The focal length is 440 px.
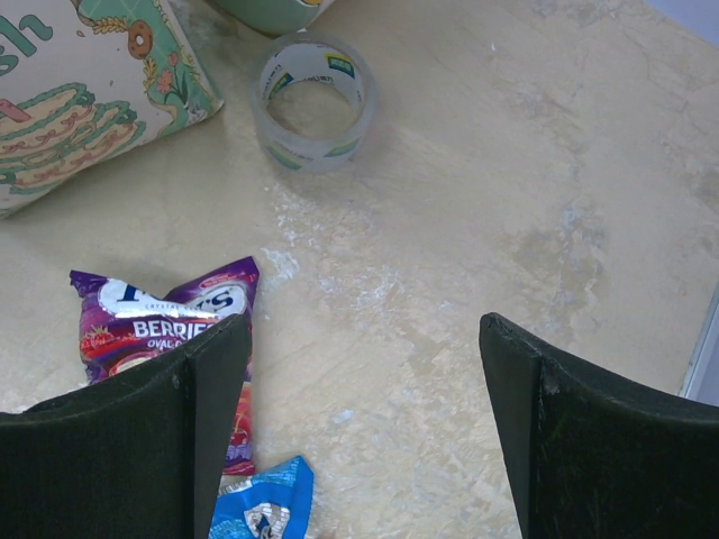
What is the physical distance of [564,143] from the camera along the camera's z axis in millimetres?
401

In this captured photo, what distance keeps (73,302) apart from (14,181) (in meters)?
0.091

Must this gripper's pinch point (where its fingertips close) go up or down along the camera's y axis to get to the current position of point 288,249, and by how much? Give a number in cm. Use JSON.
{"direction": "up", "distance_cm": 3.6}

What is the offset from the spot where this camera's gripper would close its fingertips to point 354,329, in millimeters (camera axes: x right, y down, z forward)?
(-9, 26, 194)

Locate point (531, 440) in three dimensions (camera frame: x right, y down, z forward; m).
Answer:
(0.039, 0.039, 0.103)

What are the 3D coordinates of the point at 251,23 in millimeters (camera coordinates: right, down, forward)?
(-93, -202, 349)

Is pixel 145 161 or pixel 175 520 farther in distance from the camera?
pixel 145 161

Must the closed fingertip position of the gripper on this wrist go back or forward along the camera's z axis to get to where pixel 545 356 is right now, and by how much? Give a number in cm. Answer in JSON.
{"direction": "back", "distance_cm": 4.8}

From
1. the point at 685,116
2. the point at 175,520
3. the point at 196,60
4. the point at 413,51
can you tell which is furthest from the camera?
the point at 685,116

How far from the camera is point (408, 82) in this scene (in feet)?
1.274

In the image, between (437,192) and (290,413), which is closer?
(290,413)

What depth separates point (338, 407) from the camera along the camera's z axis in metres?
0.332

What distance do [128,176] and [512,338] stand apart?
328mm

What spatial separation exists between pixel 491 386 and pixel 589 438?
0.060 m

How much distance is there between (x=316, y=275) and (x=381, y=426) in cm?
12.5

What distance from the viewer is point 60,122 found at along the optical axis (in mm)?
255

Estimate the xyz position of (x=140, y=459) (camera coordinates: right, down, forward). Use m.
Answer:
(-0.041, 0.033, 0.079)

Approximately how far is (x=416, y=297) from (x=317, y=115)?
0.568ft

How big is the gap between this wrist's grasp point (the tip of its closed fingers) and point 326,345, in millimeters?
195

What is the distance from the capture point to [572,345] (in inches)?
14.50

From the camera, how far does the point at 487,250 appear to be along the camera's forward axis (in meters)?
0.371

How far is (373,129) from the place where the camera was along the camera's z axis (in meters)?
0.375

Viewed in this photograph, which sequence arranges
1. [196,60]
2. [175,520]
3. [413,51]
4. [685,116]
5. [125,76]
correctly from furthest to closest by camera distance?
1. [685,116]
2. [413,51]
3. [196,60]
4. [125,76]
5. [175,520]

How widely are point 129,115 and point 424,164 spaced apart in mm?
223

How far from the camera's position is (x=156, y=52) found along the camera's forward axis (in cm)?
26.1

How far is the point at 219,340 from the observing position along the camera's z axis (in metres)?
0.120
